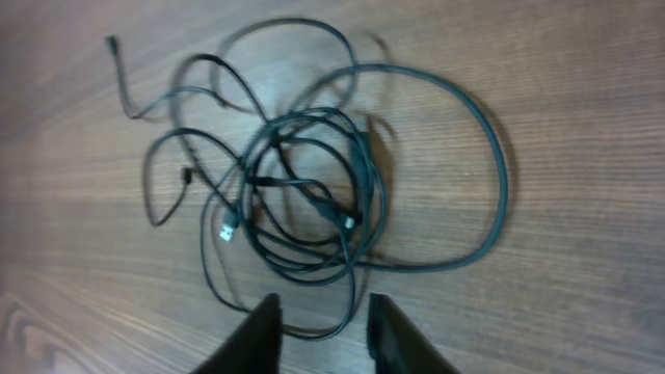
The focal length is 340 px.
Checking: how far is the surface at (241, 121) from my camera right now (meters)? 0.286 m
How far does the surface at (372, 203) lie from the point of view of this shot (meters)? 0.223 m
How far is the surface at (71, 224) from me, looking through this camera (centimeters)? 47.3 cm
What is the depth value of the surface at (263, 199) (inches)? 10.8 in
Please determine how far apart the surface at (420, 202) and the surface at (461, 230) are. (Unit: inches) 1.1 in
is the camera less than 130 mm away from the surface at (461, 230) No
